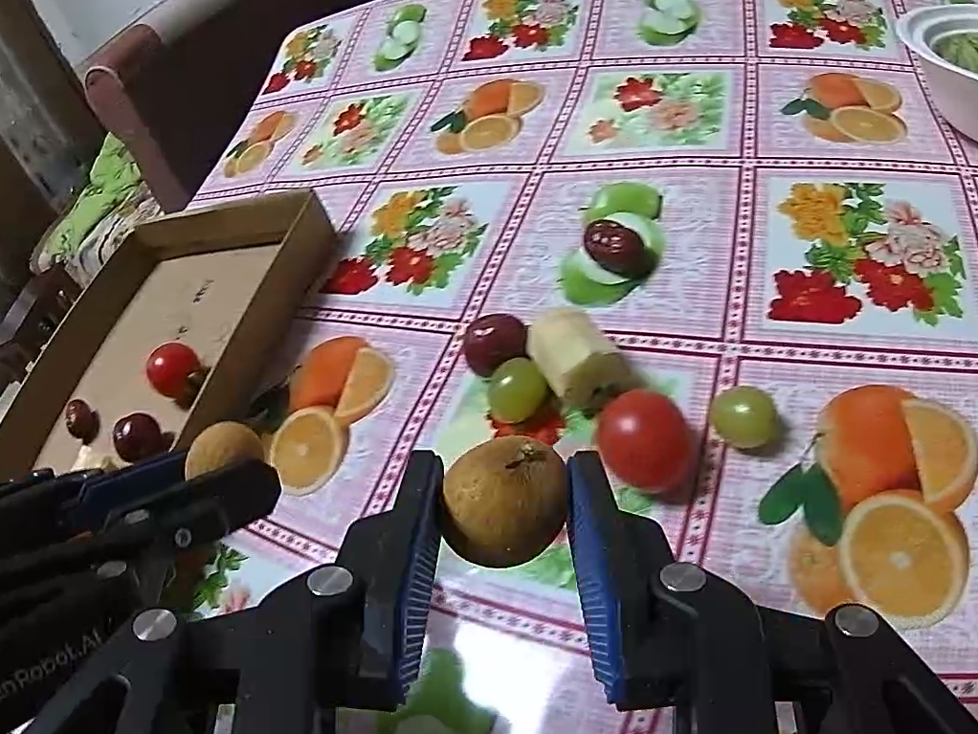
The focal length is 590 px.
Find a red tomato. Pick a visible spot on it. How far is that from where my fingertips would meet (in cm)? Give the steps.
Where the fingertips would meet: pixel (504, 479), depth ~ 12.9 cm
Red tomato: pixel (646, 442), depth ~ 18.0 cm
Ahead = object depth - fingertip depth = 18.0 - 12.9 = 5.1 cm
Right of the fingertips ~ 4.5 cm
Down from the fingertips ~ 0.3 cm
Straight-line distance = sqrt(ahead**2 + right**2 + down**2) = sqrt(5.1**2 + 4.5**2 + 0.3**2) = 6.8 cm
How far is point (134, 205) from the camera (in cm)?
177.4
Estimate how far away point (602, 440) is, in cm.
19.2
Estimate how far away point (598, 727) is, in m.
0.143
